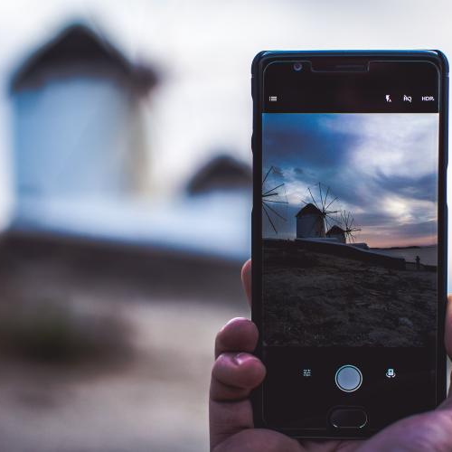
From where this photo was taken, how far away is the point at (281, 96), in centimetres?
Looks like 29.0 centimetres.
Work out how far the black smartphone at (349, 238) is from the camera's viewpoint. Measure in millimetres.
The depth is 282 millimetres.
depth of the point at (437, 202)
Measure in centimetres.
I'd say 28.1 centimetres.
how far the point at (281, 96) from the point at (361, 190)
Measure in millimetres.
Close to 51 millimetres.
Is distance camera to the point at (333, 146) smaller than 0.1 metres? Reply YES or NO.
NO
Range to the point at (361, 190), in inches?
Close to 11.1 inches.
